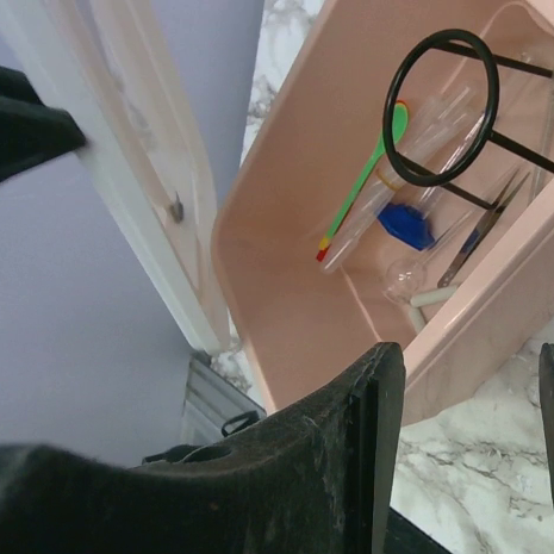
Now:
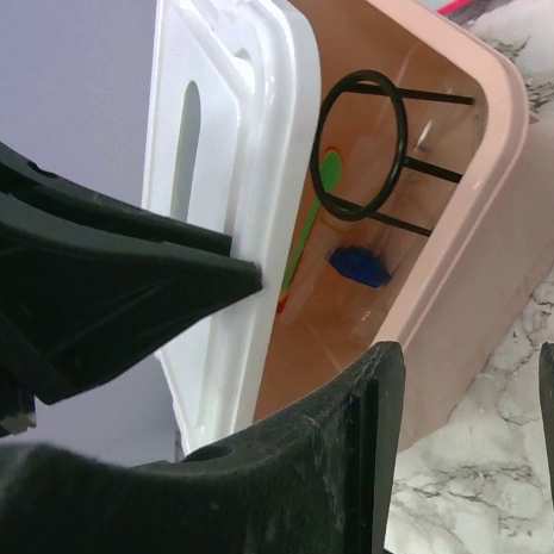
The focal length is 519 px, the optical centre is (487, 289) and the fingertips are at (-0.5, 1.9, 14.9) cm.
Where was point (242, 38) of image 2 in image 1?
out of view
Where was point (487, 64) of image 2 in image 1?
out of view
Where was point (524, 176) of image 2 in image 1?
out of view
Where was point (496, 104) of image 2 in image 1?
out of view
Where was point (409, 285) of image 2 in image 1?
[477, 273]
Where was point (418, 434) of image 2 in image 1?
[440, 403]
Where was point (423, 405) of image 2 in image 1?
[450, 377]
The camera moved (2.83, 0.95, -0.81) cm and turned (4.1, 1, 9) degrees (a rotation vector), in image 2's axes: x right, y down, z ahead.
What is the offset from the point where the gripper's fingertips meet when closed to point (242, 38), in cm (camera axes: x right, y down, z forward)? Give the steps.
Match in image 1: out of view, so can't triangulate
Depth by eye: about 21.2 cm
Right of the camera: about -10.2 cm
Down from the camera: about -10.4 cm
Offset = (right, down, depth) - fingertips = (-10.2, -10.4, 21.2) - (-0.5, 1.9, 14.9) = (-9.7, -12.3, 6.3) cm
Would the fingertips close on that exact spot? no
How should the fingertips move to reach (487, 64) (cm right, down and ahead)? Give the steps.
Match in image 1: out of view, so can't triangulate
Depth by eye: about 20.2 cm
Right of the camera = (x - centre x) * depth / focal length = (487 - 487) * 20.2 / 519 = 0.0 cm
Down from the camera = (y - centre y) * depth / focal length = (64 - 289) * 20.2 / 519 = -8.8 cm
Offset = (right, down, depth) - fingertips = (0.0, -8.8, 20.2) - (-0.5, 1.9, 14.9) = (0.5, -10.7, 5.3) cm
Would the fingertips close on that exact spot? no
